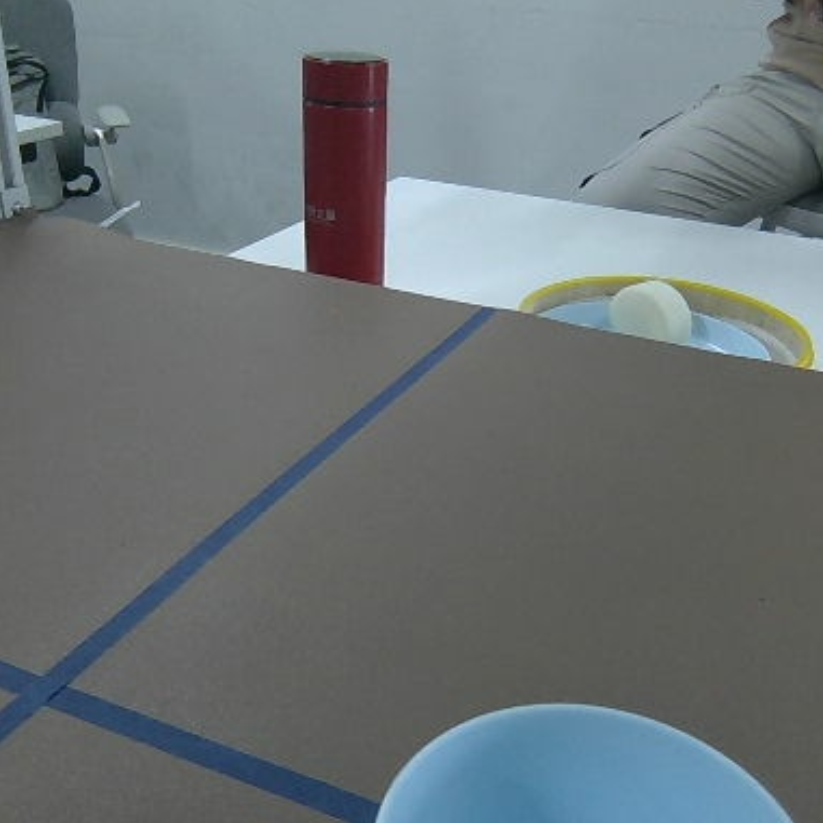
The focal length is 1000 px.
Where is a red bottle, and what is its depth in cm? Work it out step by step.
Location: (344, 165)
Edge pixels: (303, 169), (385, 169)
Apparent size = 385 - 303 = 82 px
Real size ~ 6.3 cm
Distance = focal length * real size / apparent size = 1000 * 6.3 / 82 = 76.8 cm
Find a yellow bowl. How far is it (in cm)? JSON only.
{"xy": [754, 322], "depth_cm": 79.1}
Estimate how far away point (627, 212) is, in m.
1.264
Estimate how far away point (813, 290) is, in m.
1.035
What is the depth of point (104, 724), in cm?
31.4
